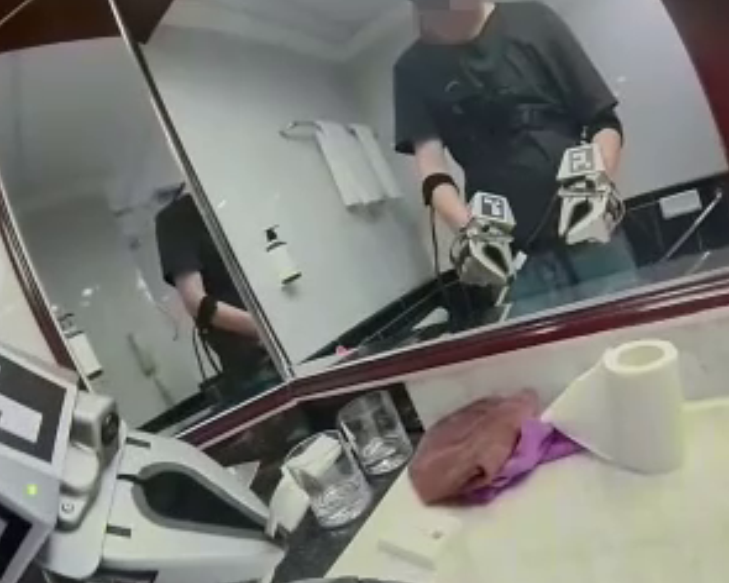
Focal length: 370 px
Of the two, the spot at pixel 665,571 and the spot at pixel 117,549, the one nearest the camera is the spot at pixel 117,549.
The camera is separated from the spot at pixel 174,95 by 1030 millimetres.
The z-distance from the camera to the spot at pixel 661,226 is 1958 millimetres.
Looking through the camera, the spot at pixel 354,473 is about 399 millimetres away.
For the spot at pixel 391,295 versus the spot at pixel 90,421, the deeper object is the spot at pixel 391,295.
